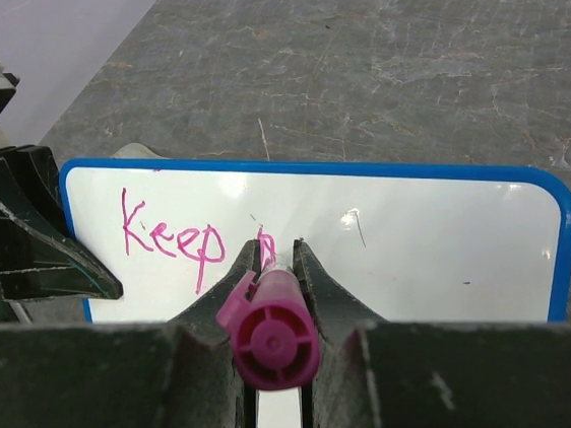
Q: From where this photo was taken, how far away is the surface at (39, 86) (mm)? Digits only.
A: 637
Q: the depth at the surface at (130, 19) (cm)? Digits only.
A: 64.4
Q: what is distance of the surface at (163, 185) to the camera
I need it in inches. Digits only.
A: 9.3
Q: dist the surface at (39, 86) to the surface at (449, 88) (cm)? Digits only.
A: 62.7
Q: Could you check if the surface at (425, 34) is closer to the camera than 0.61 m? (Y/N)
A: Y
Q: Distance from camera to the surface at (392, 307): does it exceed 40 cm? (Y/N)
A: N
